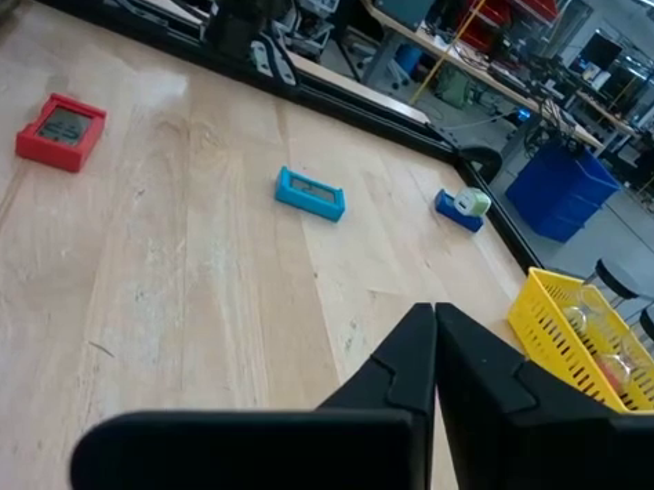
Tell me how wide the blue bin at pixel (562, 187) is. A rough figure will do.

0.6 metres

